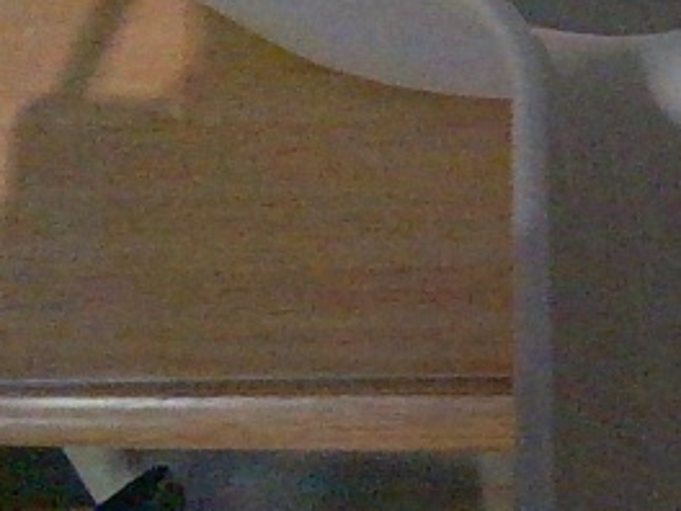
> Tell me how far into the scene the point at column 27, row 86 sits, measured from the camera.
20.6 cm
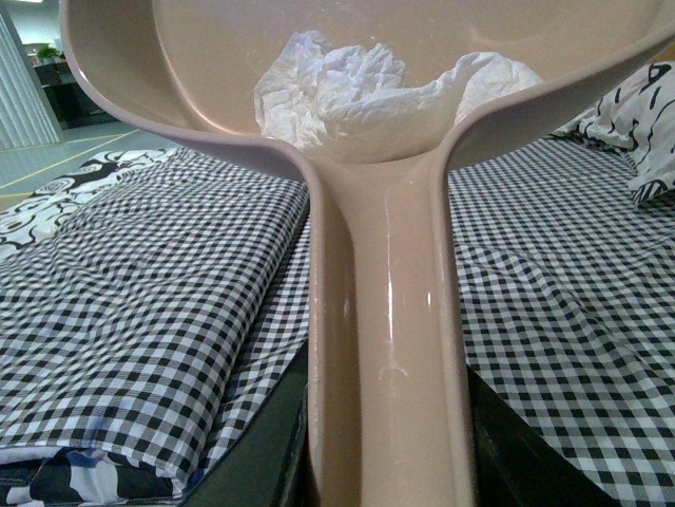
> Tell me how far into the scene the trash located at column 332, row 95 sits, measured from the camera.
13.6 cm
